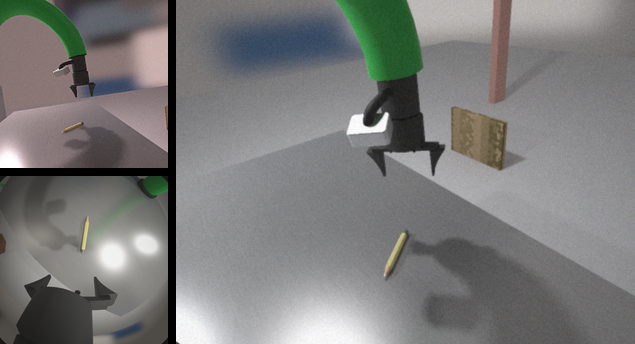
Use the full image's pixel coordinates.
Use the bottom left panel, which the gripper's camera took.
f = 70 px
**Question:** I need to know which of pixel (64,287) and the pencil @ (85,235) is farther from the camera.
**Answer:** pixel (64,287)

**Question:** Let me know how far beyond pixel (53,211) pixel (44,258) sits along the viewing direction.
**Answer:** about 5.8 centimetres

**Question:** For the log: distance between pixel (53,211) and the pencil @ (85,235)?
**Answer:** about 12.5 centimetres

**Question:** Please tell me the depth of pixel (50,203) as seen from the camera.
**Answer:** about 15.3 centimetres

